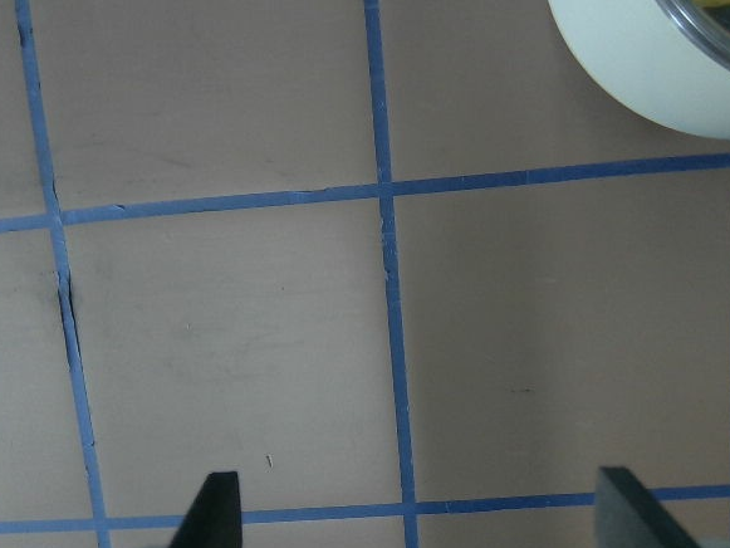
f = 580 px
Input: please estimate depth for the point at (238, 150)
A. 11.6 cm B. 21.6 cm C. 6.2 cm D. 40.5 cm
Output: D.
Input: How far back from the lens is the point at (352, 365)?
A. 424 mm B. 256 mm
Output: A.
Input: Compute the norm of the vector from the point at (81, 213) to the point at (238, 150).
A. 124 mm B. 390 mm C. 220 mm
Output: A.
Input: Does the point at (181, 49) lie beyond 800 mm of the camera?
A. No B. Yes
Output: A.
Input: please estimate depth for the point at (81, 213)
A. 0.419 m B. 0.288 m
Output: A.
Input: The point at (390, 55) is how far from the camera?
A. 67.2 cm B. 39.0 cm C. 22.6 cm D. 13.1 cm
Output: B.
